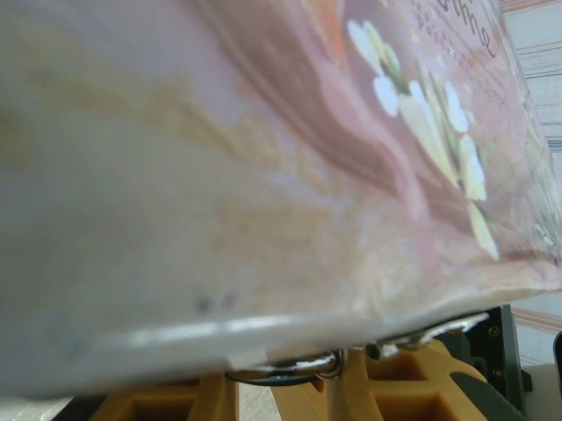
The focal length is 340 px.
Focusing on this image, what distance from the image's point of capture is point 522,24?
1.761ft

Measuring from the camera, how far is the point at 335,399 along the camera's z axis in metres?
0.06

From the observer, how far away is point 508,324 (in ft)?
0.45

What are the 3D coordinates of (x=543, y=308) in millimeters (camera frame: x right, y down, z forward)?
(452, 170, 576)

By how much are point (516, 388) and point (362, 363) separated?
102 mm

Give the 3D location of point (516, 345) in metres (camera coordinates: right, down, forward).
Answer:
(0.097, 0.056, 0.138)

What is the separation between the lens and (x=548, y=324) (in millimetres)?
575

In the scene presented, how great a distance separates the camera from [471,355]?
0.443ft

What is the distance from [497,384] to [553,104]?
574mm

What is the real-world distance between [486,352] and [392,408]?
10.6 centimetres

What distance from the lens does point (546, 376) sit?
0.13 m

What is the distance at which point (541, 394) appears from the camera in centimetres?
12.9

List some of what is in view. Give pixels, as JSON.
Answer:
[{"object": "padlock", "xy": [283, 377]}]

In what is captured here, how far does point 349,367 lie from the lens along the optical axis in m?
0.07
